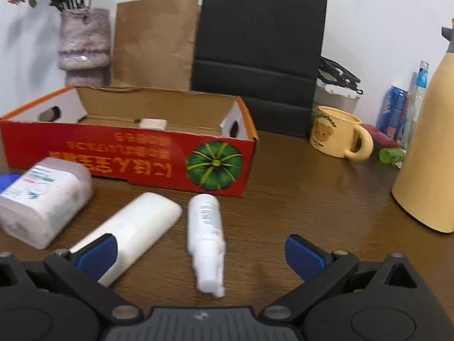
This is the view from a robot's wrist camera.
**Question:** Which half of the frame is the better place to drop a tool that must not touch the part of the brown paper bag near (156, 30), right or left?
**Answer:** right

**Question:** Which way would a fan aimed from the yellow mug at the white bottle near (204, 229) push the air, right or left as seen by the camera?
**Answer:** left

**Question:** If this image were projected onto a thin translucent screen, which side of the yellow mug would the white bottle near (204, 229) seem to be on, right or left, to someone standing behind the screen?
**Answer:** right

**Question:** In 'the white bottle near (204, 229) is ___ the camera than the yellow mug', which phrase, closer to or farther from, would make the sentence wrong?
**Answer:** farther from

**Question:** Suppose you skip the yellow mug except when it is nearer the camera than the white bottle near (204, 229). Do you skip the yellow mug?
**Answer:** yes

